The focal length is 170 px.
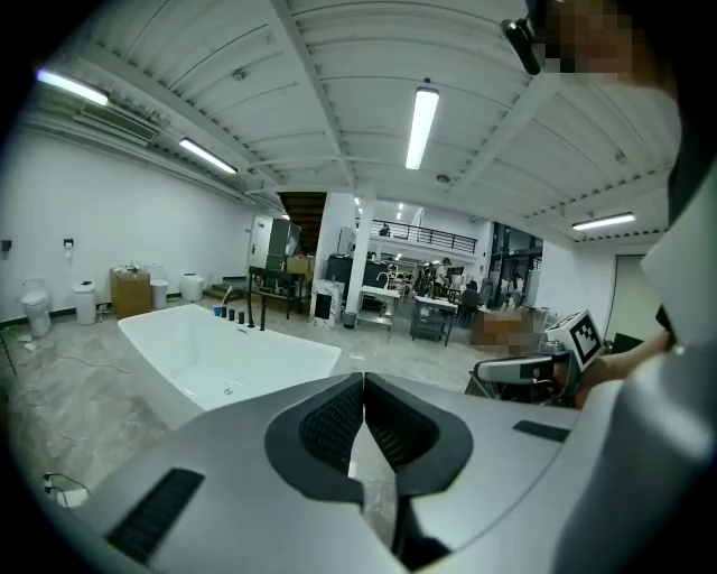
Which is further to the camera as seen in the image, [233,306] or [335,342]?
[233,306]

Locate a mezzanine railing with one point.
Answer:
(431,237)

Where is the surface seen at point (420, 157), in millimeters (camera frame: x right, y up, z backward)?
(716, 1607, -1715)

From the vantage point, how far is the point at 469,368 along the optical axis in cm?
217.1

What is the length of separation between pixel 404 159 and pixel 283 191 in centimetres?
277.8

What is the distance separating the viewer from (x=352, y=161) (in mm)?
2576

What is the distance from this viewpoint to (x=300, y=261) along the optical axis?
3.360 meters

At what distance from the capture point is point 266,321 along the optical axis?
270.7 centimetres

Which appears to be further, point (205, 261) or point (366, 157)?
point (205, 261)

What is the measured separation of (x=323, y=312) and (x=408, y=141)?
2980 millimetres

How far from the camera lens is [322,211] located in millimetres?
4158

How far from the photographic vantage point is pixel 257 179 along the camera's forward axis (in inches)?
129.49

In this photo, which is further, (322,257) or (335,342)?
(322,257)

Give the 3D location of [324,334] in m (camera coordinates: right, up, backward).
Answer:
(-0.616, -0.754, -2.677)

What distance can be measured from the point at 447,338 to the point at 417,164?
2925 millimetres

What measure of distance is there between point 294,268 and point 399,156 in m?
2.832

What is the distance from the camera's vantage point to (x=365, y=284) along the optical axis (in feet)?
11.538

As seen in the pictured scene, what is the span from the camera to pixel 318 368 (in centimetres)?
87.8
